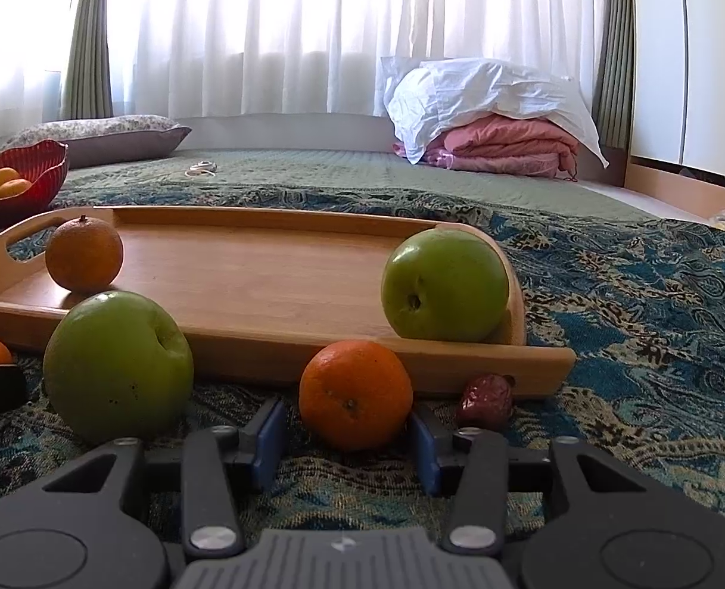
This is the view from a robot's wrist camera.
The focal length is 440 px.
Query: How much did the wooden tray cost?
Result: I can't tell what the tray cost from a photo.
Query: For this image, is the camera closer to the folded pink blanket at (506, 153) or not, when compared with the bigger green apple at (118, 365)? Yes or no?
Result: No.
Query: The wooden tray at (243, 276) is how far from the camera (centimetres)?
Result: The z-distance from the camera to the wooden tray at (243, 276) is 28.7 cm.
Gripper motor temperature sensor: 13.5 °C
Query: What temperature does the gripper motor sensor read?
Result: The gripper motor temperature sensor reads 13.5 °C.
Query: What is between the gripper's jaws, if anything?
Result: A round orange fruit is between the gripper's jaws.
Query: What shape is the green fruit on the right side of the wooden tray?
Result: Round, roughly a ball
Query: Would you say pixel (347, 526) is behind pixel (575, 294), depth-wise, from the camera's view? Yes or no?
Result: No.
